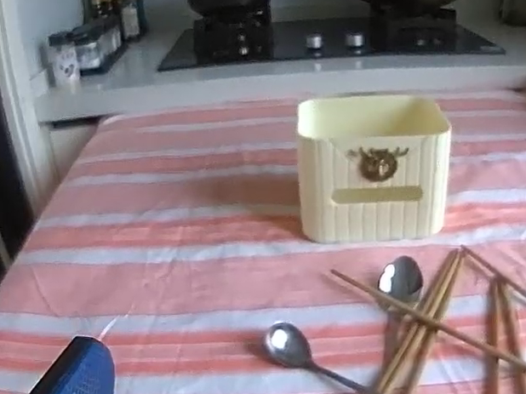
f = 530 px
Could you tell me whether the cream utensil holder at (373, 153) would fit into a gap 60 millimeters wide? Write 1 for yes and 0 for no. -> 0
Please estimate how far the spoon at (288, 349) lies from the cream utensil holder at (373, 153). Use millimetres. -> 214
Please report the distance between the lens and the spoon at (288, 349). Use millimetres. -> 424
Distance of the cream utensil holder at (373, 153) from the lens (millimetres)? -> 528
